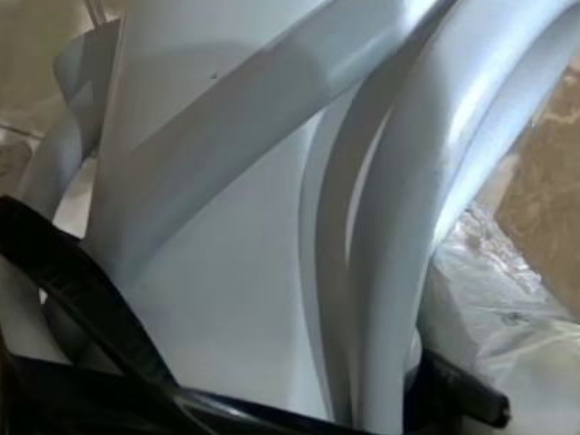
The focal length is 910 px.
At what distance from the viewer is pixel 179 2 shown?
89mm

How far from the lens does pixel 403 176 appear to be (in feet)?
0.29

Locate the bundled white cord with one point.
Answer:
[423, 142]

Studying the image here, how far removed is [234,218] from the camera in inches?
3.58

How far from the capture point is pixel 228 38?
8.9 centimetres

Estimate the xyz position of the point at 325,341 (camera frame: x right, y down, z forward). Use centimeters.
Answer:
(0.3, 1.3, 9.3)

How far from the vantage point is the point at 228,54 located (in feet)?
0.29

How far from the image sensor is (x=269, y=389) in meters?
0.09

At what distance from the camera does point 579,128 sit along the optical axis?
750 mm

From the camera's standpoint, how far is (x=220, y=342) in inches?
3.61
